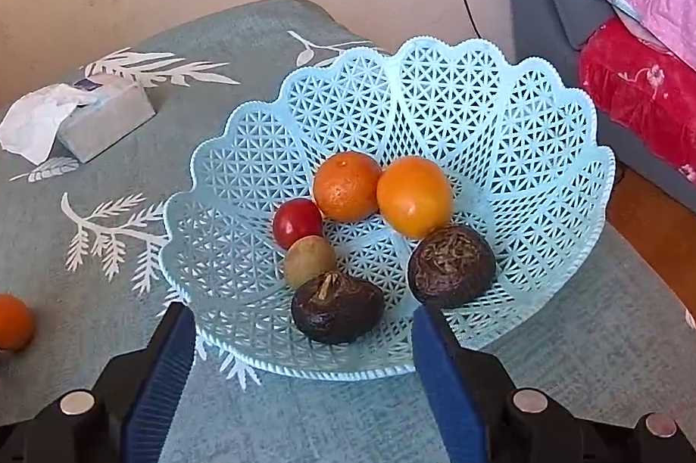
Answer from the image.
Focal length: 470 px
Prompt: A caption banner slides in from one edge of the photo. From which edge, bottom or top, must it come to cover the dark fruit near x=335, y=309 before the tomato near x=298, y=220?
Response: Bottom

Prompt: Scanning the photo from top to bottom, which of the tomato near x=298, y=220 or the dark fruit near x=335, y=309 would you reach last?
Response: The dark fruit

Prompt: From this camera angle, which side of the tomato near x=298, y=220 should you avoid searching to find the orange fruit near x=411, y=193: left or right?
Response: Left

